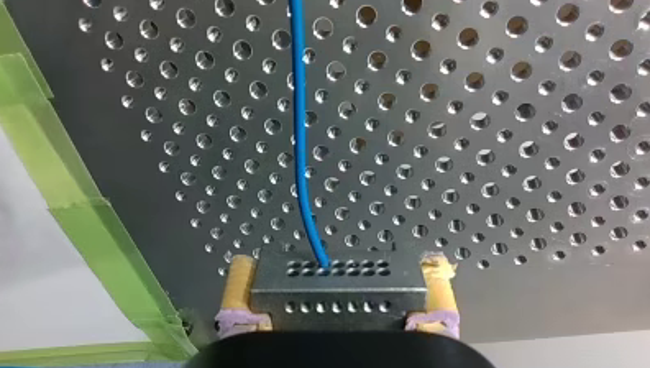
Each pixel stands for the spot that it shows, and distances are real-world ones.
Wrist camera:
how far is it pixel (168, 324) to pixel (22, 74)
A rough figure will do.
The direct distance between pixel (168, 324) and pixel (22, 74) works out to 187 mm.
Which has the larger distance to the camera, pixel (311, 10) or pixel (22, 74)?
Given pixel (311, 10) and pixel (22, 74), the farther one from the lens is pixel (22, 74).
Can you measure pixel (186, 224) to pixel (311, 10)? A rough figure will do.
Taking depth into account, pixel (186, 224) and pixel (311, 10) are 150 mm apart.
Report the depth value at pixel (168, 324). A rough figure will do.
The distance from the camera to pixel (168, 324) is 353 mm.
